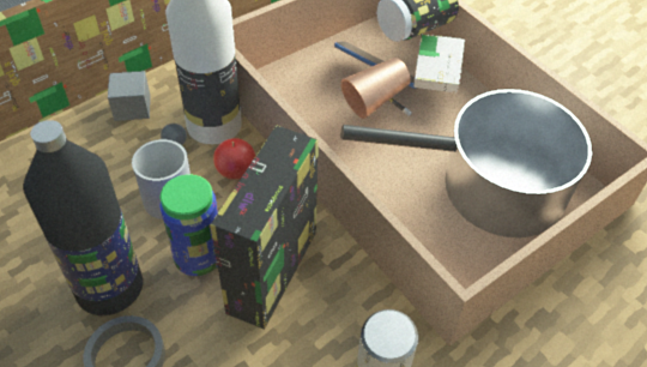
From the camera's point of view, is the jar @ 417,8 or the box @ 266,226 farther away? -> The jar.
Estimate the real-world distance between the box @ 266,226 and the mug @ 157,166. -> 328 millimetres.
I'd like the distance from the camera to the mug @ 157,166. -> 1065 millimetres.
How far apart are the jar @ 417,8 and point 288,98 in real space, point to point? -> 266 millimetres.
